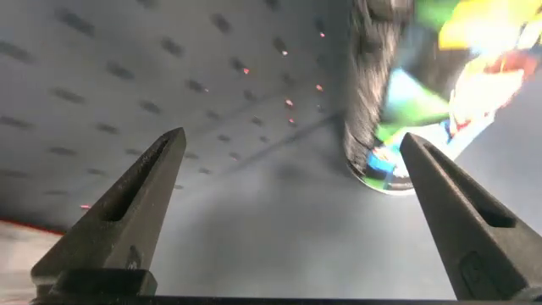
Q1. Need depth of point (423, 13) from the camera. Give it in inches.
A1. I'd say 3.3in.

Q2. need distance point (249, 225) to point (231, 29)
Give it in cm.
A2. About 13.0cm apart.

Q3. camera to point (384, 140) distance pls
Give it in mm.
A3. Its depth is about 140mm.

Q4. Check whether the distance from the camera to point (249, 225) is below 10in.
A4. Yes.

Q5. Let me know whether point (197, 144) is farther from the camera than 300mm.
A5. No.

